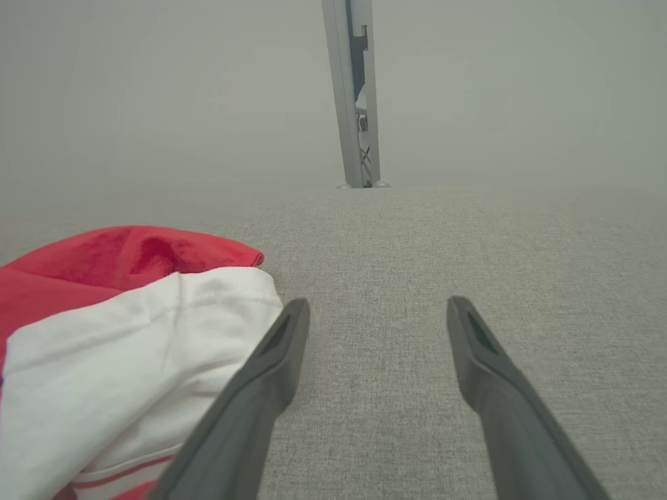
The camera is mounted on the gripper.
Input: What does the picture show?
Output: Two gripper fingers are over a grey textured surface, with red and white fabric on the left and a metal post at the back.
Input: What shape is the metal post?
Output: It is long, straight and narrow.
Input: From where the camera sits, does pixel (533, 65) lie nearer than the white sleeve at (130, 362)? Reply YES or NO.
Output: NO.
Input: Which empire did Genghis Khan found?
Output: The Mongol Empire
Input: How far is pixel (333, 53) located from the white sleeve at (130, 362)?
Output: Close to 23.0 inches.
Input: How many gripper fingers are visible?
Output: Two gripper fingers are visible.
